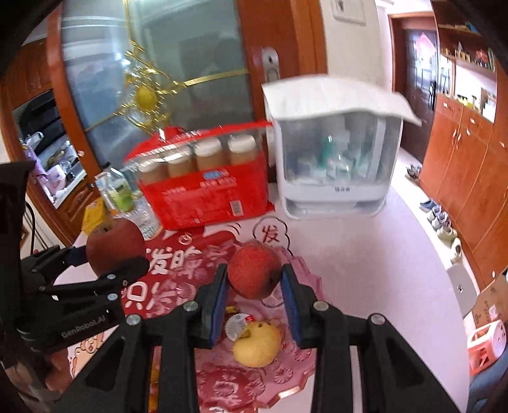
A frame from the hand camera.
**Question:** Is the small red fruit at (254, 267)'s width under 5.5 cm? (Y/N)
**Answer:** Y

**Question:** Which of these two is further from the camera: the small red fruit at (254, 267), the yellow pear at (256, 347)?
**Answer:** the yellow pear

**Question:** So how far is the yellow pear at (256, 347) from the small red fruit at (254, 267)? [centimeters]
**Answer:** 17.7 cm

